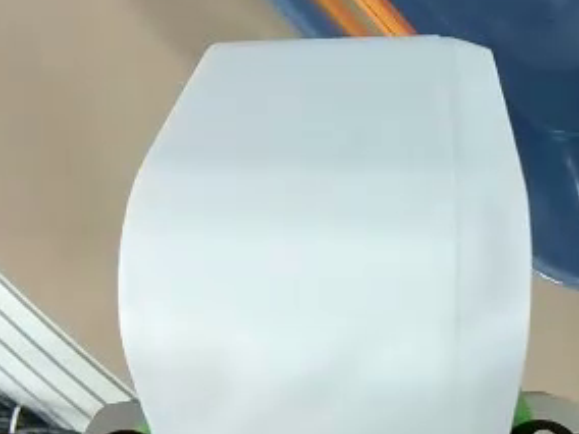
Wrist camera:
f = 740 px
the spot at 294,3 to the spot at 347,416 depth separation ... 82 millimetres
the spot at 345,19/the spot at 102,204 farther from lens ... the spot at 102,204
the spot at 345,19–the spot at 102,204 distance ... 173 millimetres
the spot at 47,269 depth ... 341 millimetres
Distance (the spot at 47,269, the spot at 215,178) ... 281 millimetres
distance from camera to the spot at 215,178 ... 84 millimetres
real distance the spot at 347,416 to the spot at 294,3 ... 109 millimetres
the spot at 168,66 distance from viewpoint ... 278 millimetres
